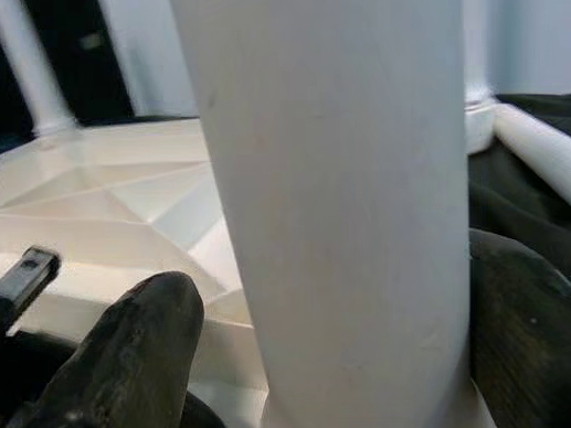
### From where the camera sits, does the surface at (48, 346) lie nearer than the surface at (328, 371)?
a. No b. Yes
a

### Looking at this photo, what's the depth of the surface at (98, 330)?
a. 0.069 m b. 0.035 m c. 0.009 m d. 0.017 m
a

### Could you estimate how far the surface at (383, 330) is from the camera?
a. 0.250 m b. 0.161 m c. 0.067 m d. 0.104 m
c

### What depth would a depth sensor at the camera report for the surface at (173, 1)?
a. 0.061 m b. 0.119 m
a

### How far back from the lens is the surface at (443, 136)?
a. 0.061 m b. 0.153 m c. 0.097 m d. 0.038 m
a

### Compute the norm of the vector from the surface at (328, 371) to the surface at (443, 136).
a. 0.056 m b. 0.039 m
b

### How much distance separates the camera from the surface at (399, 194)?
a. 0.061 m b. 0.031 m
a

